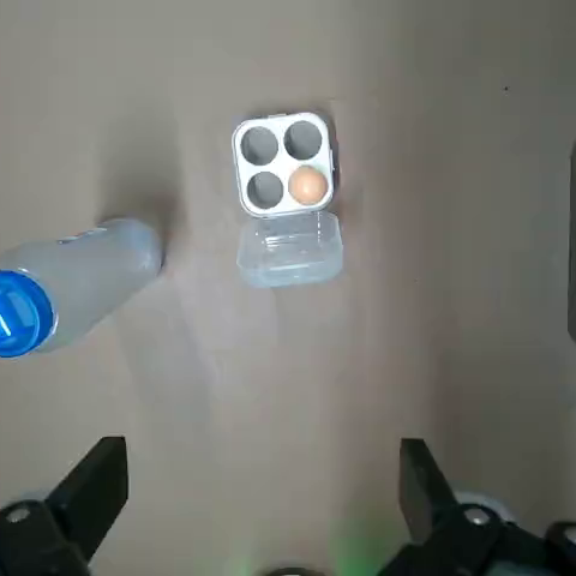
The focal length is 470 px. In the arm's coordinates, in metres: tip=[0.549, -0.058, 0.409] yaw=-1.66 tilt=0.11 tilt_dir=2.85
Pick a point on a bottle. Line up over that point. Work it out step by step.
Bottle: pixel (42, 293)
Spot straight below the gripper: (294, 277)
Gap right in the picture ≈ -0.176 m
Gap up in the picture ≈ 0.009 m (measured parallel to the ground, though from here the point appears below the landing spot)
Picture right, in the arm's axes = (cos(yaw), sin(yaw)) = (cos(-1.66), sin(-1.66)) = (-0.089, -0.996)
Picture up, in the arm's axes = (-sin(yaw), cos(yaw)) = (0.996, -0.089)
Move = gap right · picture right + gap up · picture up = -0.176 · (-0.089, -0.996) + 0.009 · (0.996, -0.089) = (0.025, 0.174) m
Goal = tip + move = (0.549, -0.058) + (0.025, 0.174) = (0.574, 0.116) m
Length of the move = √(0.025² + 0.174²) = 0.176 m
Lined up before moving (within 0.02 m)? 0.176 ≥ 0.02, so no
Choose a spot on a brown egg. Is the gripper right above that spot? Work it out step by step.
Brown egg: pixel (309, 185)
Spot straight below the gripper: (294, 277)
Gap right in the picture ≈ 0.013 m
Gap up in the picture ≈ 0.081 m
Picture right, in the arm's axes = (cos(yaw), sin(yaw)) = (cos(-1.66), sin(-1.66)) = (-0.089, -0.996)
Picture up, in the arm's axes = (-sin(yaw), cos(yaw)) = (0.996, -0.089)
Move = gap right · picture right + gap up · picture up = 0.013 · (-0.089, -0.996) + 0.081 · (0.996, -0.089) = (0.080, -0.020) m
Goal = tip + move = (0.549, -0.058) + (0.080, -0.020) = (0.629, -0.078) m
Length of the move = √(0.080² + (-0.020)²) = 0.082 m
Lined up (within 0.02 m)? 0.082 ≥ 0.02, so no
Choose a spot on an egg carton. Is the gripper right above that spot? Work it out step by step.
Egg carton: pixel (271, 144)
Spot straight below the gripper: (294, 277)
Gap right in the picture ≈ -0.027 m
Gap up in the picture ≈ 0.125 m
Picture right, in the arm's axes = (cos(yaw), sin(yaw)) = (cos(-1.66), sin(-1.66)) = (-0.089, -0.996)
Picture up, in the arm's axes = (-sin(yaw), cos(yaw)) = (0.996, -0.089)
Move = gap right · picture right + gap up · picture up = -0.027 · (-0.089, -0.996) + 0.125 · (0.996, -0.089) = (0.127, 0.016) m
Goal = tip + move = (0.549, -0.058) + (0.127, 0.016) = (0.676, -0.042) m
Length of the move = √(0.127² + 0.016²) = 0.128 m
Lined up (within 0.02 m)? 0.128 ≥ 0.02, so no
